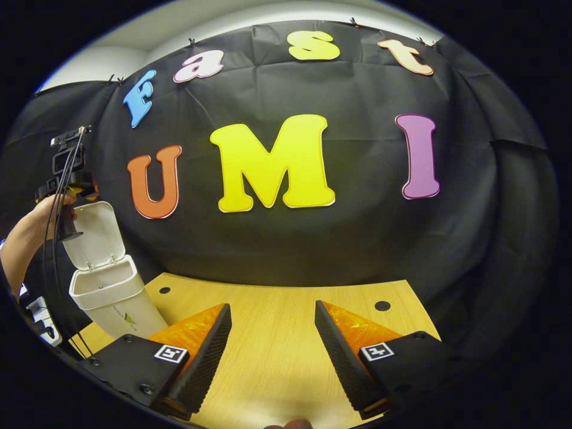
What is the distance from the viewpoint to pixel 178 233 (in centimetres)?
63.3

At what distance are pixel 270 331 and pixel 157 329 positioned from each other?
12.62 inches

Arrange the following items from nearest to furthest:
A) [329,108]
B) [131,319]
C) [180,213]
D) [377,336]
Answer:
[377,336]
[131,319]
[329,108]
[180,213]

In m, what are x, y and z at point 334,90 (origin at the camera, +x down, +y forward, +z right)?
(-0.458, 0.486, 0.165)

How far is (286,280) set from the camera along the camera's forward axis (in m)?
0.67

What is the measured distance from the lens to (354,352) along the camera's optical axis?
69 mm

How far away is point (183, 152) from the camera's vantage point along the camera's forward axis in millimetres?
572

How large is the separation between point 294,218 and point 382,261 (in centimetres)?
36.0

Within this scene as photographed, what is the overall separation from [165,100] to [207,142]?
339 mm

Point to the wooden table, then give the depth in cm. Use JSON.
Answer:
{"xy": [279, 298], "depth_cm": 61.6}

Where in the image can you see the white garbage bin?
(115,298)

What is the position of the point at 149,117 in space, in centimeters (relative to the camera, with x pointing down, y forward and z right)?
(-47.2, 54.6, -56.1)

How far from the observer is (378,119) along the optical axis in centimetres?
47.9

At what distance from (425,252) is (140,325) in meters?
0.92

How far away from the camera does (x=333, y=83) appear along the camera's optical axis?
19.03 inches

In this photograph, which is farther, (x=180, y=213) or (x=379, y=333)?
(x=180, y=213)

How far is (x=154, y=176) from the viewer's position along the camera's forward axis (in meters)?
0.59

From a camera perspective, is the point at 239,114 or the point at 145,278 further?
the point at 145,278

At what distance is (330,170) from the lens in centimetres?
52.4
